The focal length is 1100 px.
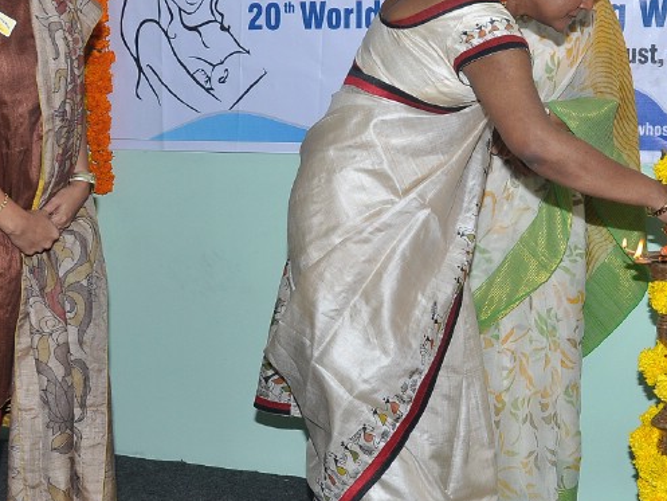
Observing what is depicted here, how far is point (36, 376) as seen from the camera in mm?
2440

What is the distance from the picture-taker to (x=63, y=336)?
2468mm

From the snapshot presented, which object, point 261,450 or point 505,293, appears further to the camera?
point 261,450

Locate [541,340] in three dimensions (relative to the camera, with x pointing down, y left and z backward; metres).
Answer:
(0.21, -0.49, -2.58)

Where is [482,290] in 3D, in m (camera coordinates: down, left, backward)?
(0.09, -0.35, -2.56)

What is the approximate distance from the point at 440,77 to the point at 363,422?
0.72m

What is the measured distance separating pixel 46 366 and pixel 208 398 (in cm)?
122

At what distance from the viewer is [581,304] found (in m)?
2.60

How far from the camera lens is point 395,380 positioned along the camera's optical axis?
7.45ft

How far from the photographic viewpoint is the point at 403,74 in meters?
2.25

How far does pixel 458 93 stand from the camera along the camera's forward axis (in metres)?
2.22

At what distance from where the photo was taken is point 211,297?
3.59 meters

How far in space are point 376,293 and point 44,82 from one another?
2.72ft

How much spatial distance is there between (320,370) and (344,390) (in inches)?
2.6

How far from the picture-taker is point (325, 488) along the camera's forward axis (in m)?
2.34

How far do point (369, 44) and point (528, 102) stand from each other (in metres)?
0.39

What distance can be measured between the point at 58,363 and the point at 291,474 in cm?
124

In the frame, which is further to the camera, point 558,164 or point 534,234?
point 534,234

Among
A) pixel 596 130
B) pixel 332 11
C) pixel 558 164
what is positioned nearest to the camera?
pixel 558 164

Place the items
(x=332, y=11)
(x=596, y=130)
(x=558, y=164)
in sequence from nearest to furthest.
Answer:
(x=558, y=164) → (x=596, y=130) → (x=332, y=11)

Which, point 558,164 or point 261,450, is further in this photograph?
point 261,450

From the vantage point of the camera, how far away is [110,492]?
261cm

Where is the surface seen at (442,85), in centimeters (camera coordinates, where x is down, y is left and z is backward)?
(-33, -22, -222)
